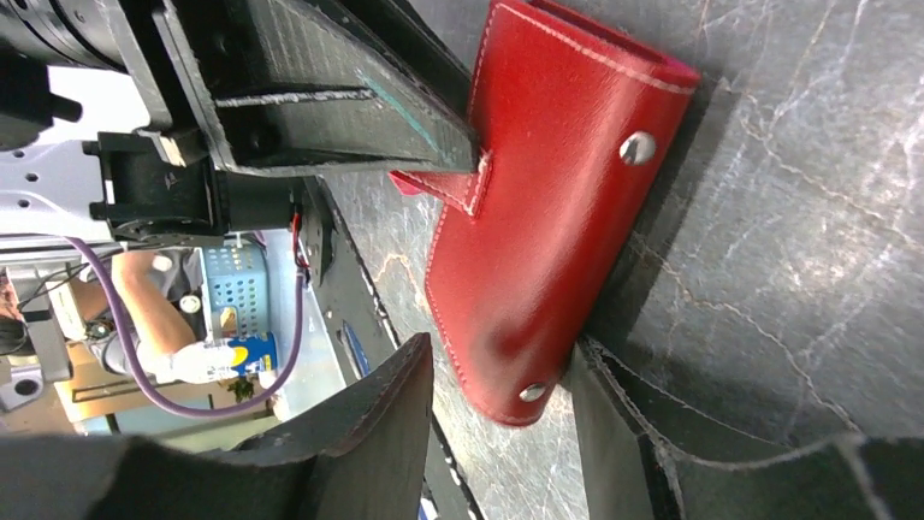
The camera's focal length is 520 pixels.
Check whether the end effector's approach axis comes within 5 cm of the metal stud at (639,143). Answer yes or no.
no

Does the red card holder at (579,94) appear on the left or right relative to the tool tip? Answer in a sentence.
The red card holder lies to the gripper's right.

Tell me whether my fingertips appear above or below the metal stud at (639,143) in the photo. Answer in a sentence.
In the photo, the fingertips are below the metal stud at (639,143).

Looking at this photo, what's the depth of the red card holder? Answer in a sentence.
The estimated depth of the red card holder from the camera is 11.2 cm.

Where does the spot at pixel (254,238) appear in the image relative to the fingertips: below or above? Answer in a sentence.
In the image, the spot at pixel (254,238) is above the fingertips.

